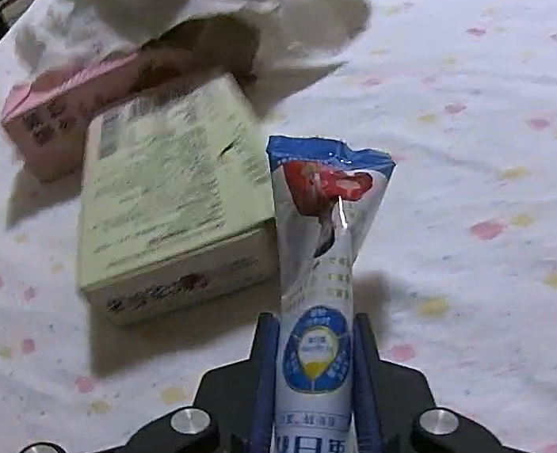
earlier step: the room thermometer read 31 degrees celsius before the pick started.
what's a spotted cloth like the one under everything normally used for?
covering a surface
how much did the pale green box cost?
the photo doesn't show what it cost, so i can't tell.
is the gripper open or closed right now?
closed on something
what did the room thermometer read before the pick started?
31 degrees celsius
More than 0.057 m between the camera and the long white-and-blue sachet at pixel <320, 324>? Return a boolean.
True
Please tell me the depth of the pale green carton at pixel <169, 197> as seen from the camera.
Approximately 0.178 m
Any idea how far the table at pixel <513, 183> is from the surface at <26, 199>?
Approximately 0.254 m
